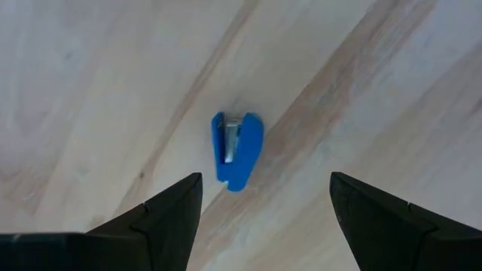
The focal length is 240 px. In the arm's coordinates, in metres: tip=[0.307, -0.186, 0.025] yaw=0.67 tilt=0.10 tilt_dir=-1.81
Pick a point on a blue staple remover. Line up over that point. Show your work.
Blue staple remover: at (237, 149)
Going straight down, the gripper lands at: (265, 146)
Error right in the picture ≈ -0.015 m
Error up in the picture ≈ 0.003 m
Picture right, in the arm's axes = (cos(yaw), sin(yaw)) = (cos(0.67), sin(0.67)) = (0.784, 0.621)
Picture up, in the arm's axes = (-sin(yaw), cos(yaw)) = (-0.621, 0.784)
Move = error right × picture right + error up × picture up = -0.015 × (0.784, 0.621) + 0.003 × (-0.621, 0.784) = (-0.014, -0.007) m
Target = tip + move = (0.307, -0.186) + (-0.014, -0.007) = (0.293, -0.193) m
Length of the move = √((-0.014)² + (-0.007)²) = 0.016 m
Lined up before moving (within 0.02 m)? 0.016 < 0.02, so yes
